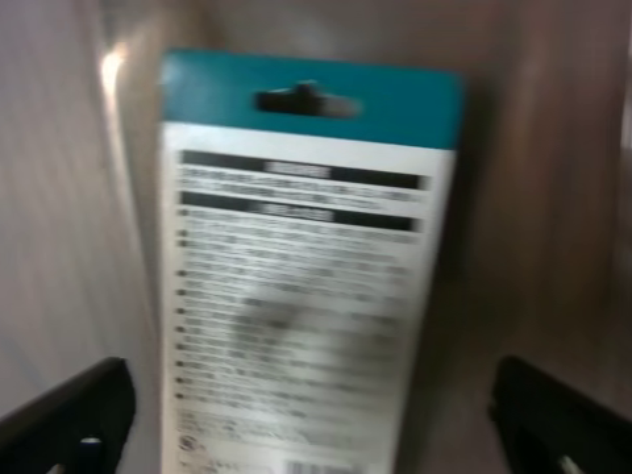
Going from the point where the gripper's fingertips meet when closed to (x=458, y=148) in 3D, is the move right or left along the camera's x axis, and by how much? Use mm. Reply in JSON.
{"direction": "right", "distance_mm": 47}

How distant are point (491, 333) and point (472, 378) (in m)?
0.019

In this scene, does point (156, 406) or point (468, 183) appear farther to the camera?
point (156, 406)

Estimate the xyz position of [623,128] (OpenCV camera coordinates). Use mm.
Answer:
(92, -32, 128)

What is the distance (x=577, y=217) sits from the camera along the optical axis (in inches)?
5.37

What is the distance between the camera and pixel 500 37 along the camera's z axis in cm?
12.6

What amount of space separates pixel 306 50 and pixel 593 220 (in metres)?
0.105

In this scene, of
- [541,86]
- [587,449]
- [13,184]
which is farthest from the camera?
[13,184]

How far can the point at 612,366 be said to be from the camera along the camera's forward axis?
0.486 ft

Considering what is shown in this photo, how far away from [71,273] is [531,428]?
159mm

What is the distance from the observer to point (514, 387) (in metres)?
0.088

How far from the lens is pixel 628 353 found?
146 millimetres

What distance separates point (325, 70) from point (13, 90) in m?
0.121

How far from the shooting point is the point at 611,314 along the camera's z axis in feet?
0.470

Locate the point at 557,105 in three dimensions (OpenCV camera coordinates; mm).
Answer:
(72, -39, 129)

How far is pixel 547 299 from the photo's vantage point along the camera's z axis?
0.474 ft

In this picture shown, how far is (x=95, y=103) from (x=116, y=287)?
2.67 inches

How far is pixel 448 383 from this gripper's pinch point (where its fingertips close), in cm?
8.2

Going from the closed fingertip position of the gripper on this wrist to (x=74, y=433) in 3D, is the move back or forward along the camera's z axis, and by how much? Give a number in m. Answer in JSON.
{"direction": "back", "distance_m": 0.022}

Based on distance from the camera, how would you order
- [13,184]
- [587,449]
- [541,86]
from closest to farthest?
[587,449] < [541,86] < [13,184]

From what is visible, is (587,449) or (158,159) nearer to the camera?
(587,449)

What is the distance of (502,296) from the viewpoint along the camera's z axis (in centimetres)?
14.6

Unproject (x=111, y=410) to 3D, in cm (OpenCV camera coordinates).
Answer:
(-4.2, 3.5, 8.5)

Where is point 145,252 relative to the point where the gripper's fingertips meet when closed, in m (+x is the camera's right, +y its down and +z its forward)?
(-0.061, -0.029, 0.062)

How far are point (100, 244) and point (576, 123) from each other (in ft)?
0.544

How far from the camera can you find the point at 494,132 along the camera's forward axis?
13.2 centimetres
